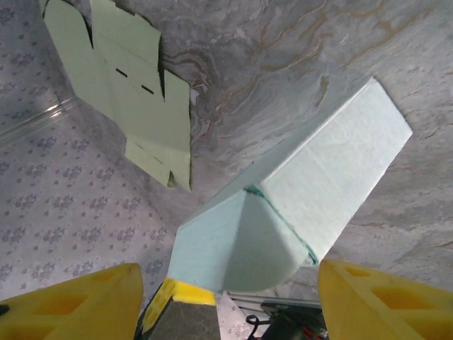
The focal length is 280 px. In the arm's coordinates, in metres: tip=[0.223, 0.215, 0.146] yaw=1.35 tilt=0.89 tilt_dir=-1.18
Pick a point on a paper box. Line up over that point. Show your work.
Paper box: at (297, 192)
Where the gripper would land: (290, 213)
Gap right in the image ≈ -0.003 m
Gap up in the image ≈ 0.002 m
Image right, in the arm's axes = (cos(yaw), sin(yaw)) = (cos(1.35), sin(1.35)) = (0.219, 0.976)
Image up, in the arm's axes = (-sin(yaw), cos(yaw)) = (-0.976, 0.219)
Move = gap right × image right + gap up × image up = -0.003 × (0.219, 0.976) + 0.002 × (-0.976, 0.219) = (-0.003, -0.002) m
New position = tip + move = (0.223, 0.215) + (-0.003, -0.002) = (0.220, 0.213) m
Distance to move = √((-0.003)² + (-0.002)²) = 0.004 m
Lined up before moving (within 0.02 m)? 0.004 < 0.02, so yes
